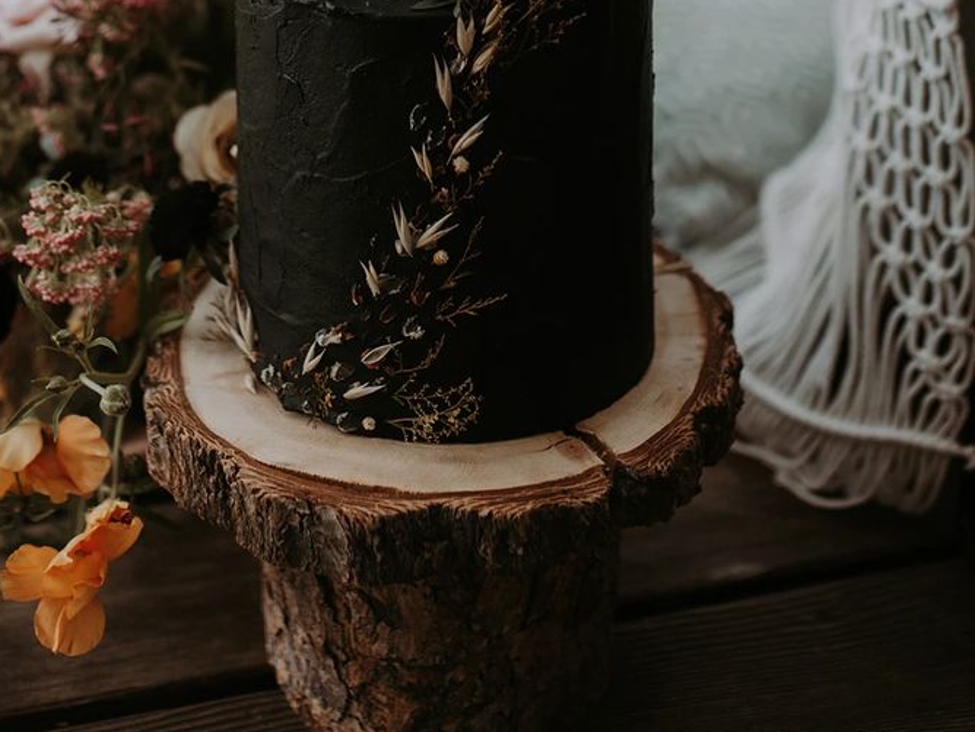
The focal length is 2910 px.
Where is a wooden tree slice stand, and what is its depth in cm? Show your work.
Pixel: (442, 534)
Edges: (186, 504), (698, 485)
Size in the image = √((698 - 186)² + (504 - 485)²) = 512 px
Real size ≈ 19.3 cm
Depth = focal length × real size / size in the image = 2910 × 19.3 / 512 = 109.7 cm
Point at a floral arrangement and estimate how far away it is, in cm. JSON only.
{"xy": [498, 8], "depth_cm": 101.7}
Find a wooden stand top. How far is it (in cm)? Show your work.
Pixel: (438, 481)
Edges: (152, 471), (731, 427)
Size in the image = √((731 - 152)² + (471 - 427)²) = 581 px
Real size ≈ 21.3 cm
Depth = focal length × real size / size in the image = 2910 × 21.3 / 581 = 106.7 cm
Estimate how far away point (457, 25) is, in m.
1.026
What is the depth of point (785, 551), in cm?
126.2
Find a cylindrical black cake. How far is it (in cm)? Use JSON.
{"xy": [364, 167], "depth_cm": 105.1}
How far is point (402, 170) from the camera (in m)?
1.047
